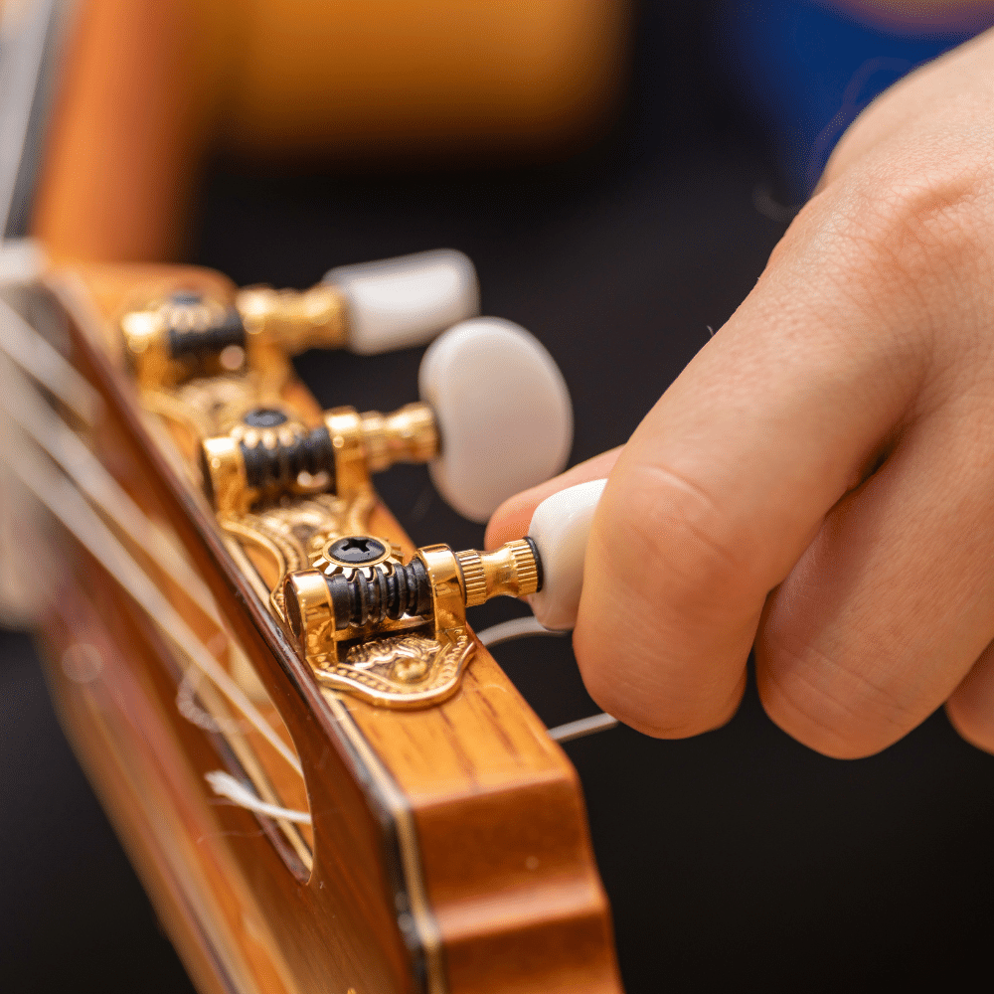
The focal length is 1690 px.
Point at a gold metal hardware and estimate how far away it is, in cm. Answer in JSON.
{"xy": [315, 493], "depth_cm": 17.7}
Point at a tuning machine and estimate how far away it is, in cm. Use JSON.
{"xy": [449, 431], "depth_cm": 18.3}
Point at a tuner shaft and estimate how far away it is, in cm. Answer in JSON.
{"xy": [401, 589], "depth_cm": 14.7}
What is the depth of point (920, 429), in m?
0.136
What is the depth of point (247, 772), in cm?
17.1
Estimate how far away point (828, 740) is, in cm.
14.9
